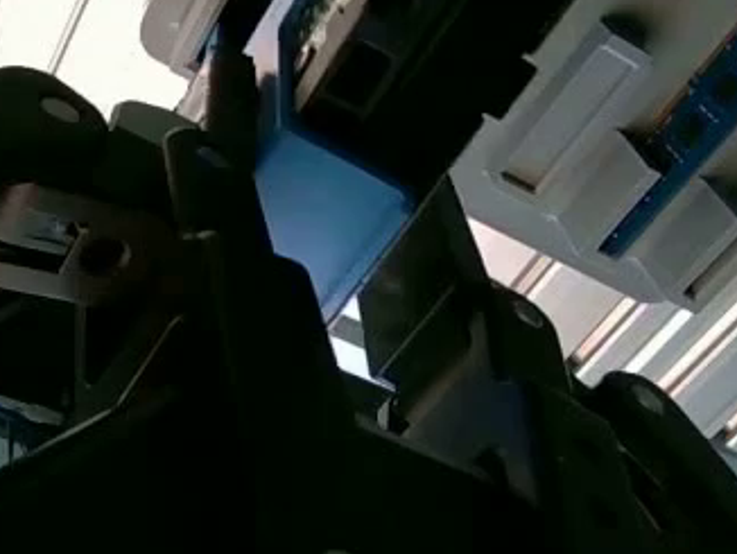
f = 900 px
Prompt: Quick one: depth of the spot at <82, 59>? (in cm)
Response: 26.4

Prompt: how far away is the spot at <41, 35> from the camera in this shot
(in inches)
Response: 10.2

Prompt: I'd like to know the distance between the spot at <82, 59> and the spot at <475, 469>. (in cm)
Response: 21.5

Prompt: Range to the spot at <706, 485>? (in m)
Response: 0.108

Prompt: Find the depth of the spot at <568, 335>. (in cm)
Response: 34.8

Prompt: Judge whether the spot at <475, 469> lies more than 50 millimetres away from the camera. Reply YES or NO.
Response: YES.

